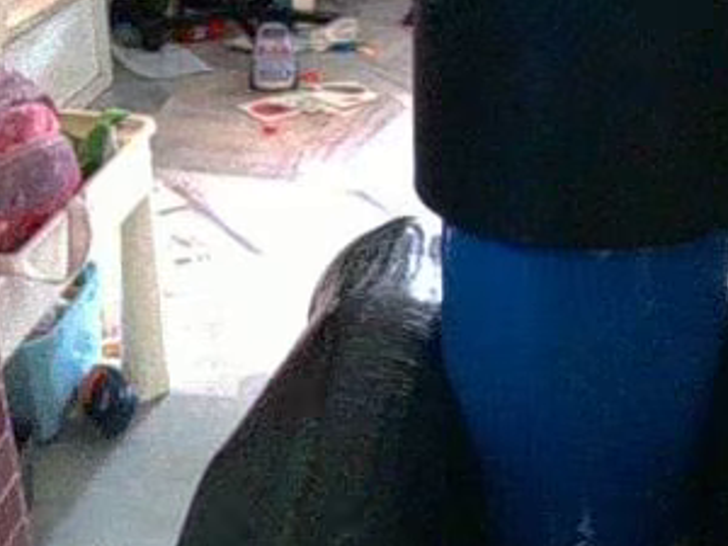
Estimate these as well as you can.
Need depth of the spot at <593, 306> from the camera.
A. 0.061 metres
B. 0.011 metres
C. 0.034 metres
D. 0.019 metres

A. 0.061 metres

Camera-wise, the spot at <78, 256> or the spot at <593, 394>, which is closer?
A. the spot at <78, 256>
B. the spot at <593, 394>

B. the spot at <593, 394>

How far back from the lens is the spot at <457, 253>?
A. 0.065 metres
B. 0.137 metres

A. 0.065 metres

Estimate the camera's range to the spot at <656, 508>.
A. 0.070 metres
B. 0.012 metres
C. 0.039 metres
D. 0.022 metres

A. 0.070 metres

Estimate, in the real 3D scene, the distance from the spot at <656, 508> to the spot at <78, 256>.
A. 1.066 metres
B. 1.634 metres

A. 1.066 metres

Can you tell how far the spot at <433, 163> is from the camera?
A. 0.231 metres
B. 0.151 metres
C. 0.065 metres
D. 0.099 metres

C. 0.065 metres

